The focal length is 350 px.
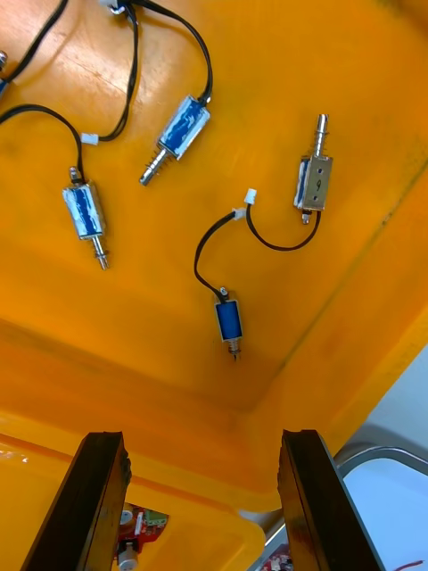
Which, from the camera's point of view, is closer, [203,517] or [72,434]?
[72,434]

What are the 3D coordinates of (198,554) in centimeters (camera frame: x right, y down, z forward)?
(-0.5, 21.5, 26.8)

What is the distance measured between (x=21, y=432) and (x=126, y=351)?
0.08 metres

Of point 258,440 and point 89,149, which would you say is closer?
point 89,149

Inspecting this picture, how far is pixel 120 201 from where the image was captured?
0.681ft

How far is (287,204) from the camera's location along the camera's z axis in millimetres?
217

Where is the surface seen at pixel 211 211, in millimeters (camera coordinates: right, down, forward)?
(4, -40, 214)

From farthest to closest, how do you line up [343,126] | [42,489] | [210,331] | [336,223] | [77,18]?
1. [42,489]
2. [210,331]
3. [336,223]
4. [343,126]
5. [77,18]

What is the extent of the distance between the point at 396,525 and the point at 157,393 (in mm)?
287

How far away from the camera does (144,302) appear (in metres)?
0.23

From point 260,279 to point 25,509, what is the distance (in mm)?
273

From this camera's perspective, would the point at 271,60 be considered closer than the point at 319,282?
Yes

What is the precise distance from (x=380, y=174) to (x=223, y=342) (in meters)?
0.15

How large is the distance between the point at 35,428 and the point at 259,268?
0.16 m

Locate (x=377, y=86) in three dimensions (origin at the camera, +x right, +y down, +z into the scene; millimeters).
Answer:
(98, -109, 198)

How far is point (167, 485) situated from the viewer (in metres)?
0.21

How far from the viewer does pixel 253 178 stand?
0.21 metres

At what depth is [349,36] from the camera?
187 millimetres

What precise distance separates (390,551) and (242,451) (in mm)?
254

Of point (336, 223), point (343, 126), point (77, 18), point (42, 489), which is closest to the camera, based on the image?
point (77, 18)

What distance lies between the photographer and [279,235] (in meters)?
0.22

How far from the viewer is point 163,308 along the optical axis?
0.772 feet

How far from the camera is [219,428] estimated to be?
0.811 feet
